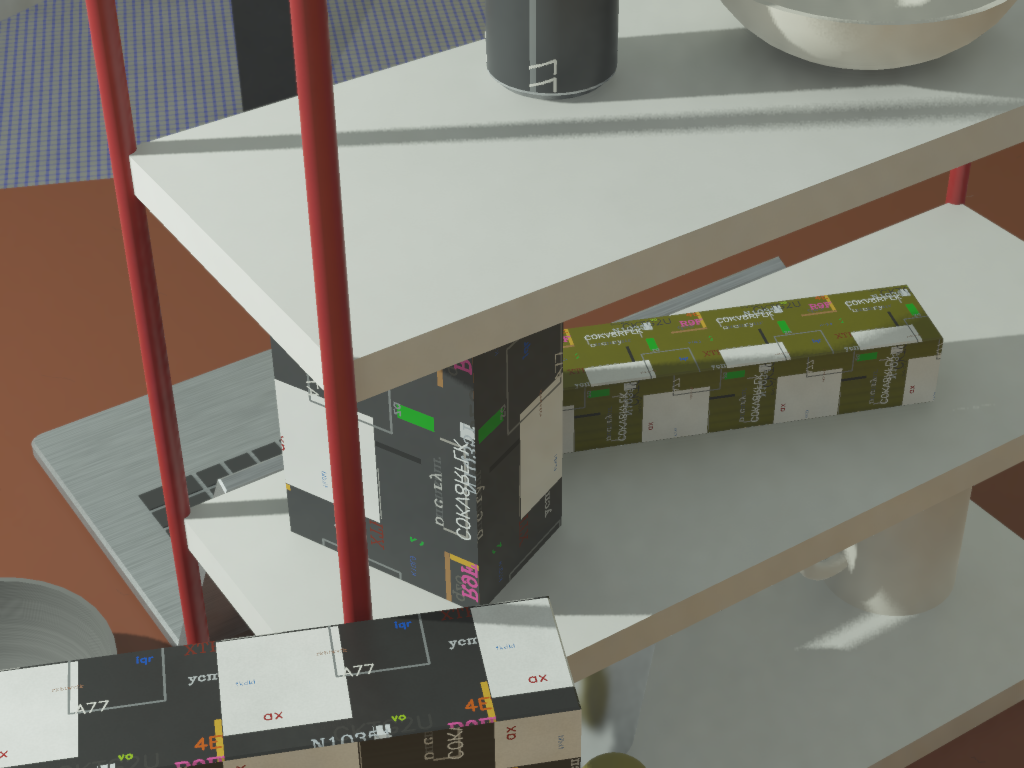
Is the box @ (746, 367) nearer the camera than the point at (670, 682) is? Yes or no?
Yes
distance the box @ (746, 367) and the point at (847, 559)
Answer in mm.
Roughly 218 millimetres in a straight line.
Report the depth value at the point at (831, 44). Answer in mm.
Approximately 727 millimetres.
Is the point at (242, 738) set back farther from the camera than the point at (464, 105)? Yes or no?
No
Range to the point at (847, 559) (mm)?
Its depth is about 1025 millimetres.
